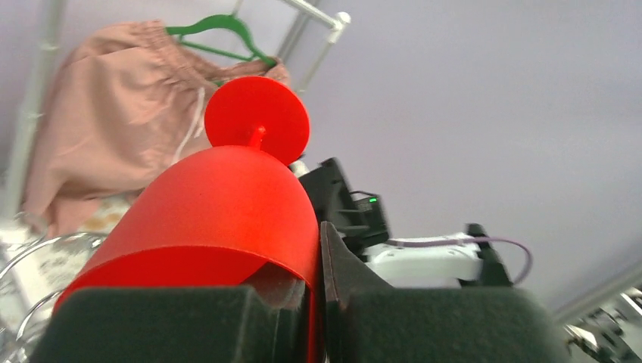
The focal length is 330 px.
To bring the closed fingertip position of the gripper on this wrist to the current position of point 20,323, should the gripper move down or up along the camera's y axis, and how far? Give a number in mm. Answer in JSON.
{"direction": "down", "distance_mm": 181}

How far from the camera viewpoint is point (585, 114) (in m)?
0.68

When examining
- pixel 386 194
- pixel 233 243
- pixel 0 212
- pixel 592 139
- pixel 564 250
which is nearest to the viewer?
pixel 233 243

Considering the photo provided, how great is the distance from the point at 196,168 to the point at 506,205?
2.742 ft

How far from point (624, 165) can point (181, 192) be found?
87.7 cm

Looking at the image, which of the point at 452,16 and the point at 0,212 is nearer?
the point at 0,212

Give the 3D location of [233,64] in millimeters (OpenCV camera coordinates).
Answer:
(-171, -230, 620)

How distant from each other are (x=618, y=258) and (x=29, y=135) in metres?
1.10

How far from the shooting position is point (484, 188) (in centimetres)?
80.3

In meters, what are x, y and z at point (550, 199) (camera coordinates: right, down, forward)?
(0.522, 0.033, 0.738)

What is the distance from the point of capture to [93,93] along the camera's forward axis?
1.500 feet

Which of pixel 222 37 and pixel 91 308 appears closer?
pixel 91 308

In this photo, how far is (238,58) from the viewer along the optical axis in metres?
0.59

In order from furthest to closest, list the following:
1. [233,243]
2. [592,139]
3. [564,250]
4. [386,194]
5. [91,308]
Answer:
[386,194], [564,250], [592,139], [233,243], [91,308]

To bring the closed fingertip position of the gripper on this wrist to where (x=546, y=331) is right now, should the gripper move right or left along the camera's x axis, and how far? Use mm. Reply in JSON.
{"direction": "right", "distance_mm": 24}

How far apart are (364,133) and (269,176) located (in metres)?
0.84

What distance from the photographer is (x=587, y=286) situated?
731 millimetres

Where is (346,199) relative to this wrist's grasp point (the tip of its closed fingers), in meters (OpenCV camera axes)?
(0.030, -0.002, 0.241)

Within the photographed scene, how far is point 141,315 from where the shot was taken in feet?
0.10

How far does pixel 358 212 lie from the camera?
1.257ft

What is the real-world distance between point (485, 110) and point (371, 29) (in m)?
0.37

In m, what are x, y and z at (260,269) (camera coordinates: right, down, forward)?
(-0.017, 0.023, 0.088)

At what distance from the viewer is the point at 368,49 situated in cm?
88.6

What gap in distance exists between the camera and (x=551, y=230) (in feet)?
2.45

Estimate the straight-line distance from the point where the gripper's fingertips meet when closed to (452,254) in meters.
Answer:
0.41

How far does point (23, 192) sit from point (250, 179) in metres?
0.59
